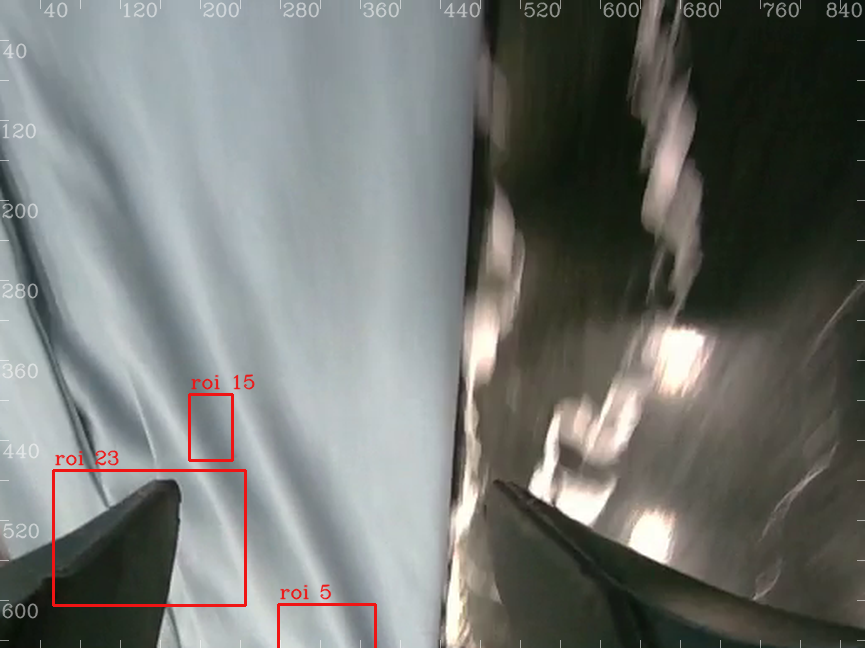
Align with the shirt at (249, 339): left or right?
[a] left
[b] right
a
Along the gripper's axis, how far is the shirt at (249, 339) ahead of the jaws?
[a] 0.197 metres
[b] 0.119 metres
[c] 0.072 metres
c
